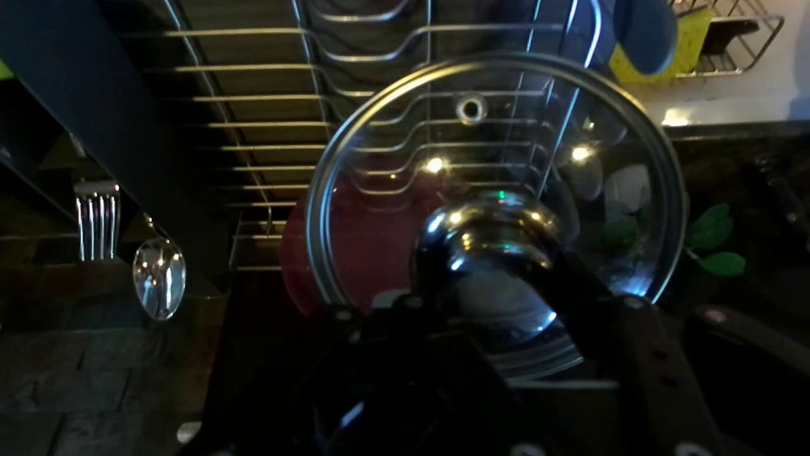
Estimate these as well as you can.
Input: longest dimension the fork at (97, 218)
Output: About 5.4 centimeters.
Input: The fork at (97, 218) is how far from the camera?
Output: About 31.5 centimeters.
